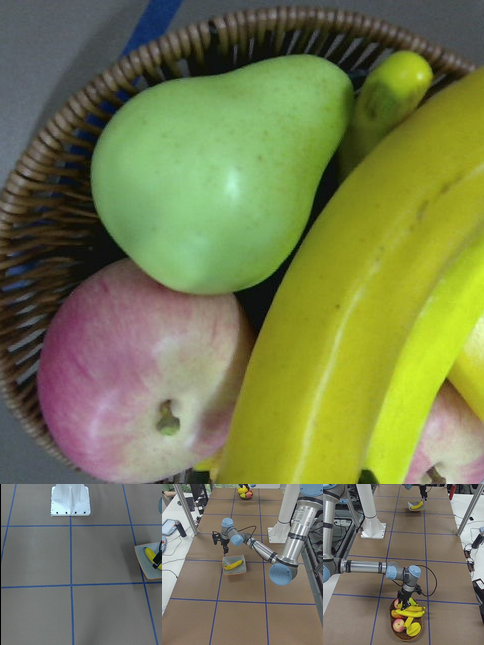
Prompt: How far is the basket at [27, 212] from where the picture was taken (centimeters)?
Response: 16 centimeters

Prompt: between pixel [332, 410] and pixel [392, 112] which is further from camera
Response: Pixel [392, 112]

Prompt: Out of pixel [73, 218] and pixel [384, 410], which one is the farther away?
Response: Pixel [73, 218]

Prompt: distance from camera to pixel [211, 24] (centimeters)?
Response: 14 centimeters

